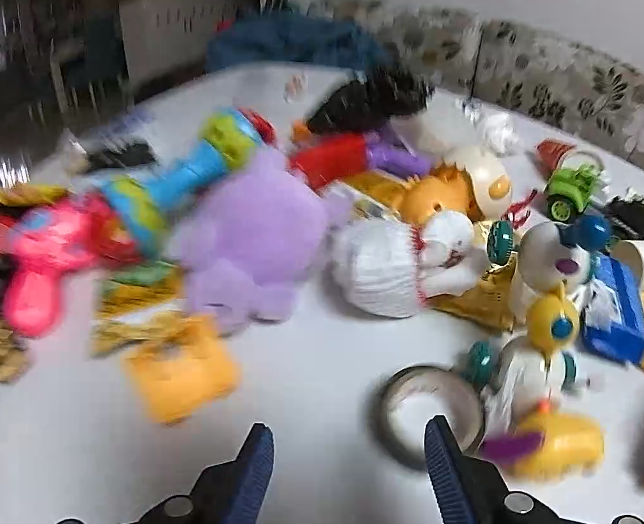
**Which lies at the greater depth: the surface at (261,214) or the surface at (214,415)?**
the surface at (261,214)

**How distant is the surface at (355,310) from the surface at (261,214)?**
76 mm

**Tell me how far into the scene the surface at (25,299) sits, measured from the camera.**
210 mm

